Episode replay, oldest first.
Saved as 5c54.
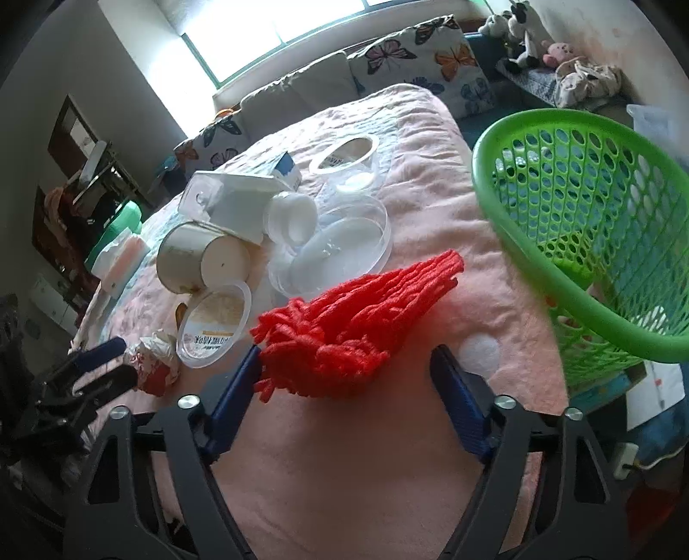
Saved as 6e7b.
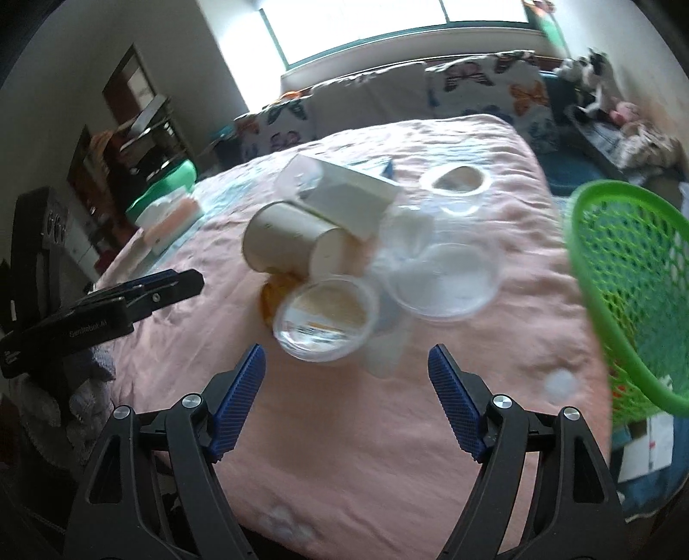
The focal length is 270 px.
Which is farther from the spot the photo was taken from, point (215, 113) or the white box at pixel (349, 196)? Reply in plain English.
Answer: Point (215, 113) sits farther back.
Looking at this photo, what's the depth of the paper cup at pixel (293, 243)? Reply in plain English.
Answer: Maybe 20.6 centimeters.
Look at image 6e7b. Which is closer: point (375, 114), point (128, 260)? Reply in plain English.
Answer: Looks like point (128, 260).
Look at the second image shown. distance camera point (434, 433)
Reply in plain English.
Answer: Looks like 12.4 centimeters.
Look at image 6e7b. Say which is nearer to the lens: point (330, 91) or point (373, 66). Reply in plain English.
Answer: Point (330, 91) is closer.
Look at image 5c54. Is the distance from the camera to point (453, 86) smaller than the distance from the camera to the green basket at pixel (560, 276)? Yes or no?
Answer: No.
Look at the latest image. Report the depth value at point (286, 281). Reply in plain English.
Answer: I'd say 21.3 centimeters.
